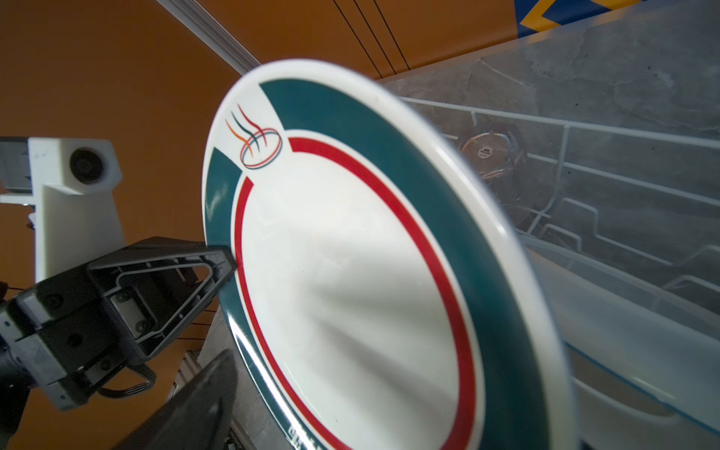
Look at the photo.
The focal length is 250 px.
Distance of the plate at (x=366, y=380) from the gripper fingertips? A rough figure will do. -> Approximately 2 cm
